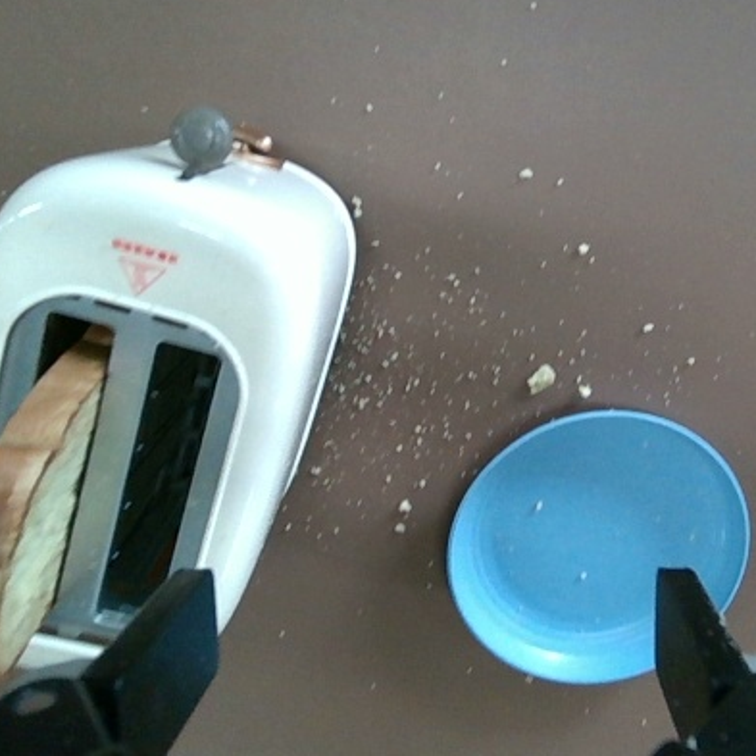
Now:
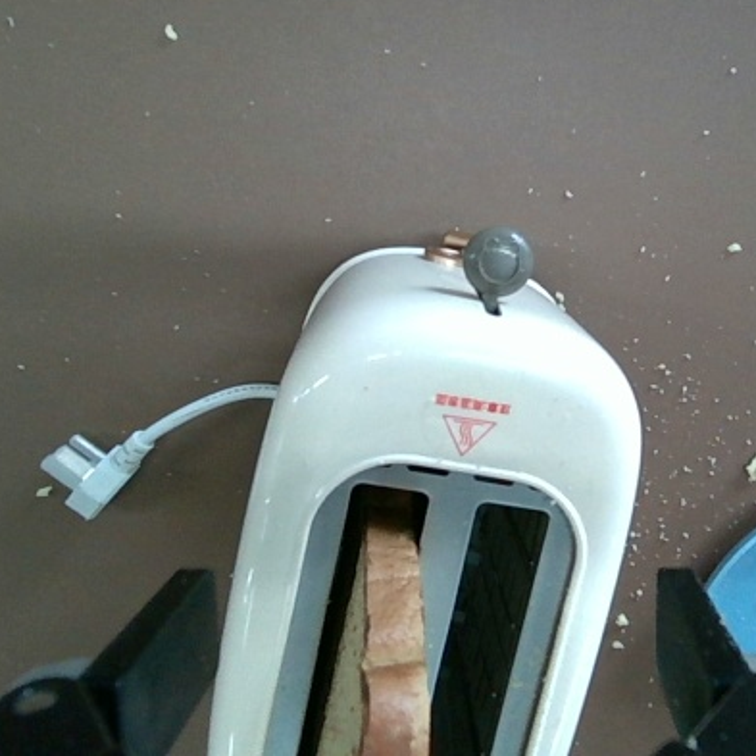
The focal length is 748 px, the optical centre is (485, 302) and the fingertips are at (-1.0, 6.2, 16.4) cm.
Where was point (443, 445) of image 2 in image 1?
[120, 284]
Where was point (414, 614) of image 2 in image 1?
[61, 414]
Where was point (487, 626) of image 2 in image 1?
[177, 453]
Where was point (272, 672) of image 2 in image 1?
out of view
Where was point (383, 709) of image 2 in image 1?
out of view
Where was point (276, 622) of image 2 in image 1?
out of view
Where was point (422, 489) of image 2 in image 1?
[109, 324]
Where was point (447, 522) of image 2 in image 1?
[131, 354]
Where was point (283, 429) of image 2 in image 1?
out of view
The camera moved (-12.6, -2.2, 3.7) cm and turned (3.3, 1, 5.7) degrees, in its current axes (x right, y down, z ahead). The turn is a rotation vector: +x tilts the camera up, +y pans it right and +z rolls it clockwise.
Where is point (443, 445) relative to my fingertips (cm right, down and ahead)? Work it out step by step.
In image 1: (120, 284)
Lens distortion: small
Without the rotation = (120, 284) rotated by (-3.3, -1, -5.7) degrees = (105, 364)
Shift in x = 105 - 443 = -338 px
Pixels from centre = 105 - 485 = -380 px
Depth = (focal length * move right - pixels from centre * move ahead) / shift = (748 * (-12.6) - (-380) * 3.7) / (-338) = (-9424.8 - (-1406)) / (-338) = -8018.8 / (-338) = 23.7 cm
Right of the camera = (x - centre x) * depth / focal length = (443 - 485) * 23.7 / 748 = -1.3 cm
Down from the camera = (y - centre y) * depth / focal length = (445 - 302) * 23.7 / 748 = 4.5 cm
Offset = (right, down, depth) - fingertips = (-1.3, 4.5, 23.7) - (-1.0, 6.2, 16.4) = (-0.3, -1.7, 7.3) cm
Between the fingers? no
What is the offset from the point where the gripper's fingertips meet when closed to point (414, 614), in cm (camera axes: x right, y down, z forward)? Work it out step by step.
In image 1: (61, 414)
Lens distortion: small
Without the rotation = (61, 414) rotated by (-3.3, -1, -5.7) degrees = (54, 503)
Shift in x = 54 - 414 = -360 px
Pixels from centre = 54 - 485 = -431 px
Depth = (focal length * move right - pixels from centre * move ahead) / shift = (748 * (-12.6) - (-431) * 3.7) / (-360) = (-9424.8 - (-1594.7)) / (-360) = -7830.1 / (-360) = 21.8 cm
Right of the camera = (x - centre x) * depth / focal length = (414 - 485) * 21.8 / 748 = -2.1 cm
Down from the camera = (y - centre y) * depth / focal length = (614 - 302) * 21.8 / 748 = 9.1 cm
Offset = (right, down, depth) - fingertips = (-2.1, 9.1, 21.8) - (-1.0, 6.2, 16.4) = (-1.1, 2.9, 5.4) cm
Between the fingers? no
